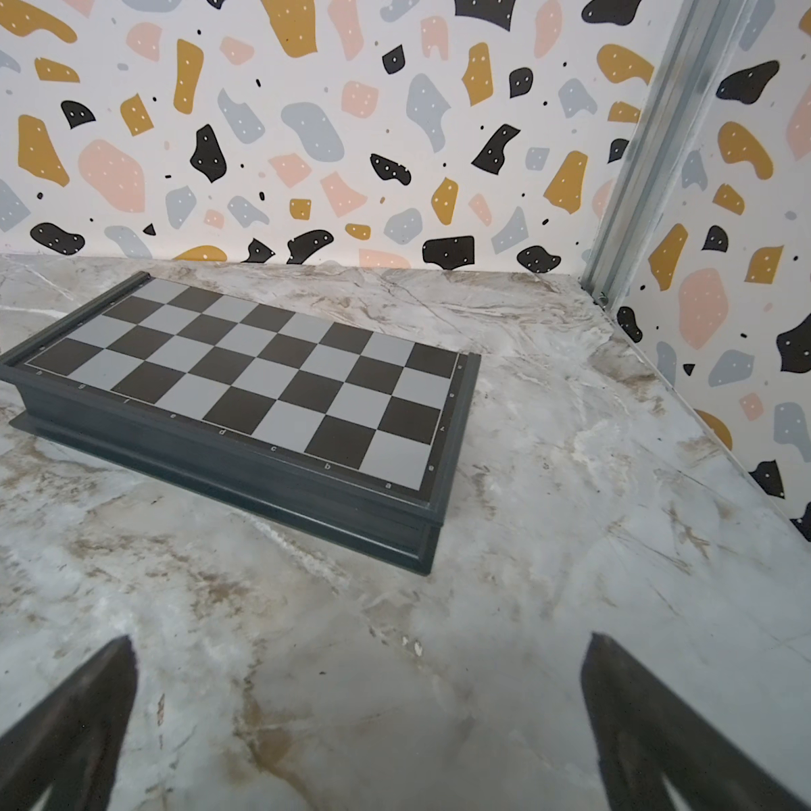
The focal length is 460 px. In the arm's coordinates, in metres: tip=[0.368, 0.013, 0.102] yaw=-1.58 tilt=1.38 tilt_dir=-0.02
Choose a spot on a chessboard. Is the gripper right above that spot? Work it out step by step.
Chessboard: pixel (255, 379)
Where the gripper would land: (338, 799)
Offset right in the picture ≈ -0.051 m
Offset up in the picture ≈ 0.160 m
Picture right, in the arm's axes = (cos(yaw), sin(yaw)) = (cos(-1.58), sin(-1.58)) = (-0.009, -1.000)
Picture up, in the arm's axes = (-sin(yaw), cos(yaw)) = (1.000, -0.009)
Move = offset right · picture right + offset up · picture up = -0.051 · (-0.009, -1.000) + 0.160 · (1.000, -0.009) = (0.160, 0.050) m
Target = tip + move = (0.368, 0.013) + (0.160, 0.050) = (0.528, 0.063) m
Distance to move = √(0.160² + 0.050²) = 0.168 m
Lined up (within 0.02 m)? 0.168 ≥ 0.02, so no
